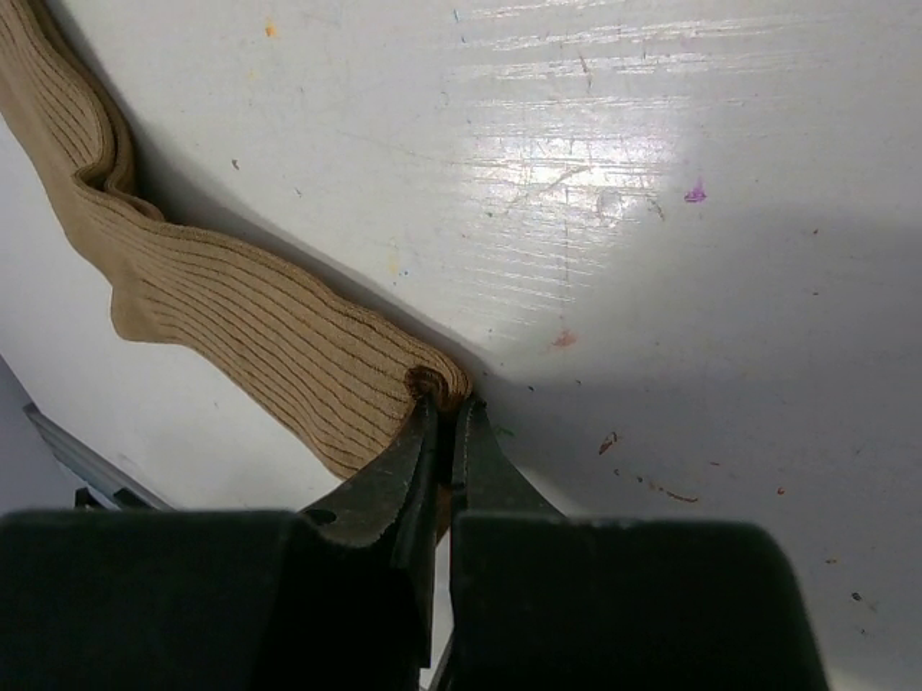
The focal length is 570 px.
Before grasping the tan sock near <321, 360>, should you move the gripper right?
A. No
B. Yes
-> A.
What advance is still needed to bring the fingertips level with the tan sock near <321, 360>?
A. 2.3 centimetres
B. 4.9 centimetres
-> A.
